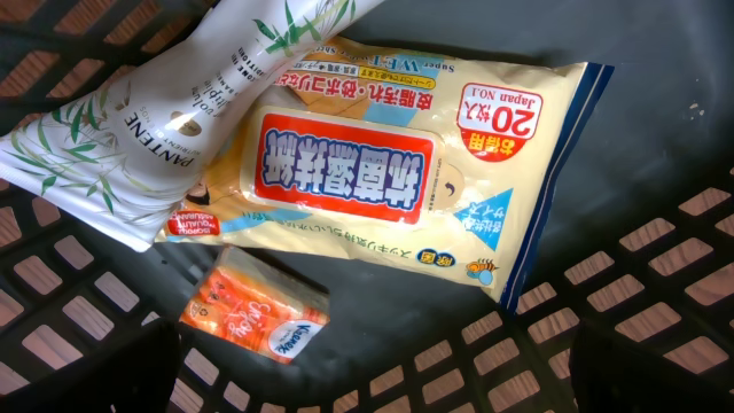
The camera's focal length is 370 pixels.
Input: From which side should air be blown at the white Pantene sachet @ <195, 103> to move it away from the photo's middle, left or right?
Output: right
Input: If the gripper's shell got scuffed by the small orange tissue packet @ <255, 312>, which side, right or left in the camera's view, would the scuff most likely be on?
Output: left
Input: If the camera's far clipping plane were pulled steadily inward, which of the small orange tissue packet @ <255, 312> or the white Pantene sachet @ <195, 103> would get clipped first?
Output: the small orange tissue packet
Input: If I rotate the picture 270 degrees clockwise, is the gripper below or above the white Pantene sachet @ <195, 103>?
Output: above
